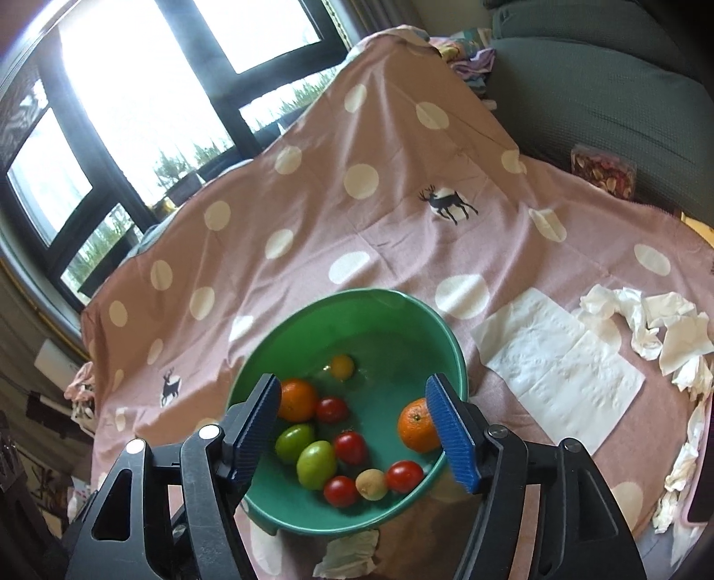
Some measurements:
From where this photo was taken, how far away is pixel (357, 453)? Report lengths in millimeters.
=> 205 mm
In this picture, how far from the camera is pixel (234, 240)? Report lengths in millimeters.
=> 519 mm
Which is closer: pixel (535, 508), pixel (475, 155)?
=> Pixel (535, 508)
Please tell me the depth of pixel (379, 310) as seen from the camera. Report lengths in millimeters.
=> 250 mm
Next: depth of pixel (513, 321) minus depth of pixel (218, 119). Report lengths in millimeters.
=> -628 mm
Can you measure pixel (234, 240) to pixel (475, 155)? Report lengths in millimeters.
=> 497 mm
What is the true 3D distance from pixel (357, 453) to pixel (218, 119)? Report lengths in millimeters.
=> 1287 mm
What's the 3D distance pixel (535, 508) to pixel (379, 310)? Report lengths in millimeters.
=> 219 mm
